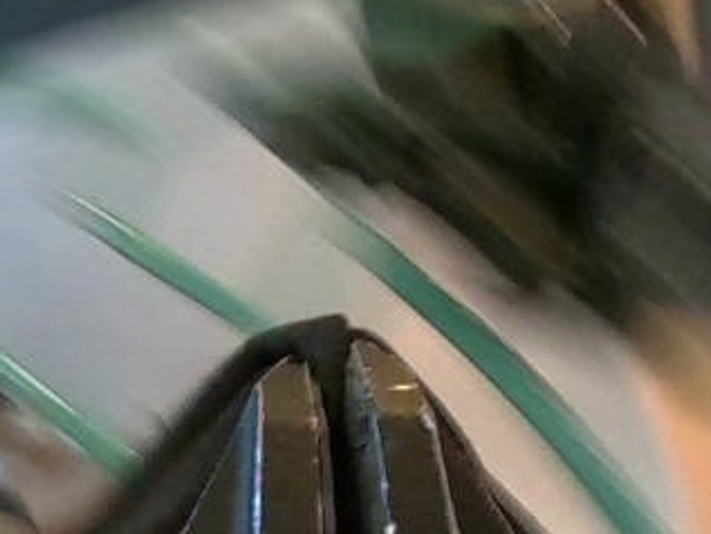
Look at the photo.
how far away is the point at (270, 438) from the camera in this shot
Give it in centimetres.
8.4 centimeters.
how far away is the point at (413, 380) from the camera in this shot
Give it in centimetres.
9.3 centimeters.
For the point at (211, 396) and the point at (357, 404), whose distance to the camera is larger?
The point at (211, 396).
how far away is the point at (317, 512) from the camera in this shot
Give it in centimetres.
7.5 centimeters.
